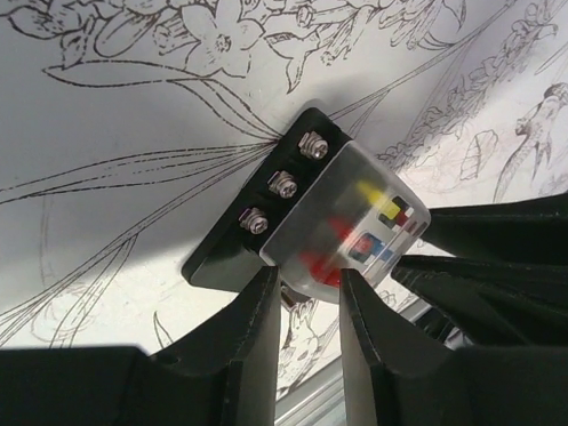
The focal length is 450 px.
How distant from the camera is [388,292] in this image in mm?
309

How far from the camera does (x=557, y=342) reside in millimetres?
134

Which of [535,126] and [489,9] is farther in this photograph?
[535,126]

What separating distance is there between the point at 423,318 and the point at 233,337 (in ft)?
1.098

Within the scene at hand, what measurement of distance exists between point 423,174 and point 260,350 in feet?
0.510

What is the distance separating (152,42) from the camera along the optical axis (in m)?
0.097

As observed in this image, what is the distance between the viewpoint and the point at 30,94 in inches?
3.48

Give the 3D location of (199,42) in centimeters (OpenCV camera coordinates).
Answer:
(-1.9, -3.9, 10.3)

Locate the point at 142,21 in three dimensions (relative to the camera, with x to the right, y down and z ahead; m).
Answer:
(-0.028, -0.039, 0.093)

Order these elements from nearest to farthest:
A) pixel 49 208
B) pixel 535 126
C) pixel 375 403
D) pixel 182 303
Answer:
pixel 375 403 → pixel 49 208 → pixel 182 303 → pixel 535 126

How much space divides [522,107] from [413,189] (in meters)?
0.095

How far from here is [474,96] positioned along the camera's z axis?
0.207 metres

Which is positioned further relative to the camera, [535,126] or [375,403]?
[535,126]

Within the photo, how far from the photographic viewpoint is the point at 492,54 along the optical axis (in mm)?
193

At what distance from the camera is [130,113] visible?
0.340 ft

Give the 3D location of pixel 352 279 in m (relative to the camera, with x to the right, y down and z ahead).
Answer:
(0.020, 0.019, 0.126)

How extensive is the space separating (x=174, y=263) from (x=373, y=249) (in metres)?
0.068

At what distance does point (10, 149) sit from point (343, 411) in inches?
16.03

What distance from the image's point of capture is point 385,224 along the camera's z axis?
6.07 inches

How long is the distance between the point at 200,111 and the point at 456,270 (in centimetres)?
10.1

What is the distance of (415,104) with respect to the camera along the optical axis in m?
0.178

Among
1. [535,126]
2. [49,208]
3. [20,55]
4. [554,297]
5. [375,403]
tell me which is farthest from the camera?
[535,126]

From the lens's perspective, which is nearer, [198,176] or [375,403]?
[375,403]
